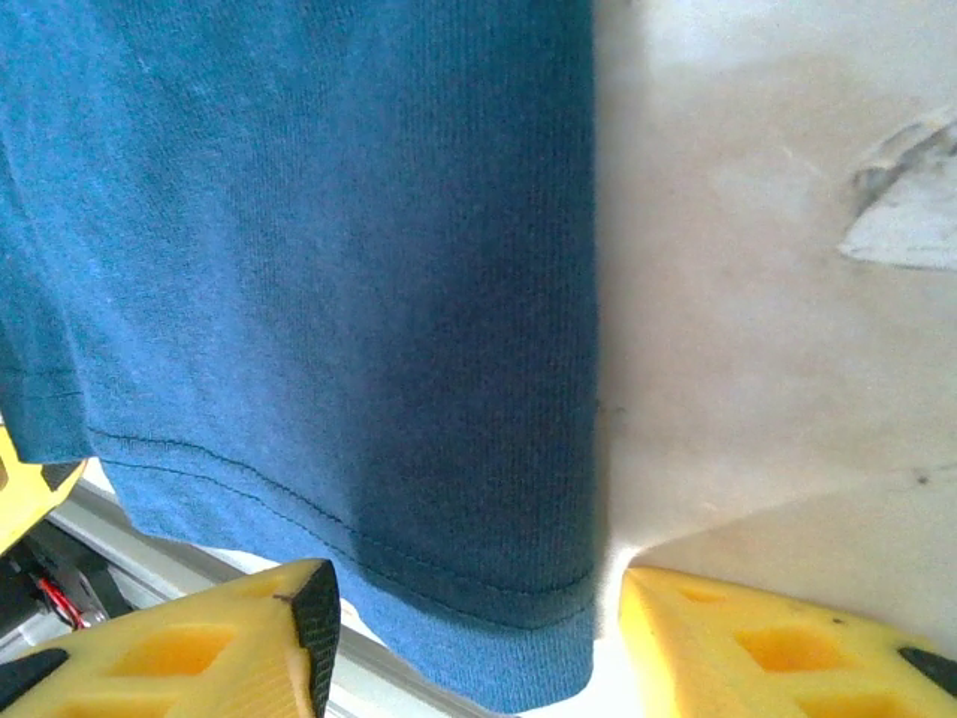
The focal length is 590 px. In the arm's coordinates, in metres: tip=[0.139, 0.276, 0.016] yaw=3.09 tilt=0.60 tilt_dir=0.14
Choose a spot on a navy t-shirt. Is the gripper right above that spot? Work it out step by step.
Navy t-shirt: pixel (299, 299)
Going straight down, the gripper lands at: (482, 587)
Error right in the picture ≈ -0.030 m
Error up in the picture ≈ 0.042 m
Picture right, in the arm's axes = (cos(yaw), sin(yaw)) = (cos(3.09), sin(3.09)) = (-0.999, 0.052)
Picture up, in the arm's axes = (-sin(yaw), cos(yaw)) = (-0.052, -0.999)
Move = error right * picture right + error up * picture up = -0.030 * (-0.999, 0.052) + 0.042 * (-0.052, -0.999) = (0.028, -0.044) m
Goal = tip + move = (0.139, 0.276) + (0.028, -0.044) = (0.167, 0.232) m
Distance to move = sqrt(0.028^2 + (-0.044)^2) = 0.052 m
Lined up (within 0.02 m)? 0.052 >= 0.02, so no
